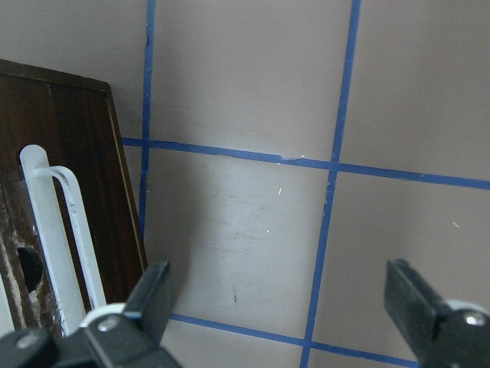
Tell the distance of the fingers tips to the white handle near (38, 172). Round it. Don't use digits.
Twenty-four centimetres.
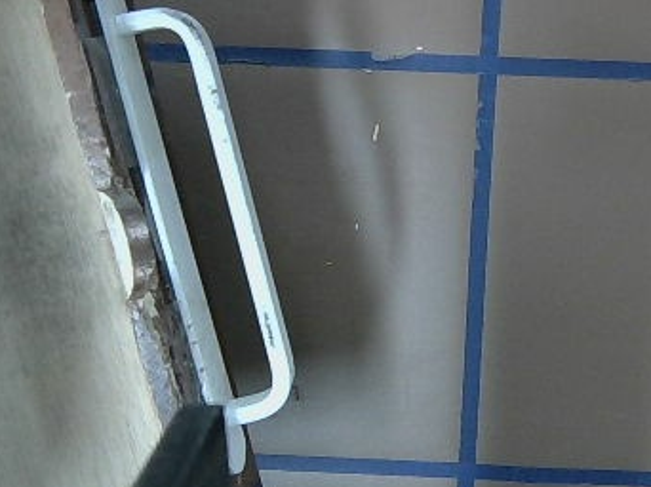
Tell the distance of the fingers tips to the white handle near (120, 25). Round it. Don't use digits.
Twenty-four centimetres.
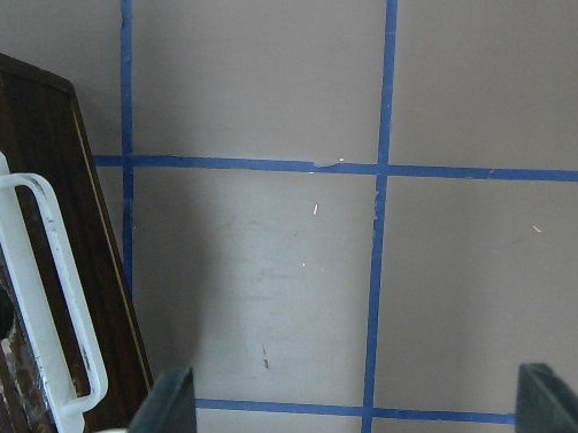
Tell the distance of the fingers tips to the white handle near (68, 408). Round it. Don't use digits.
Twenty-eight centimetres.
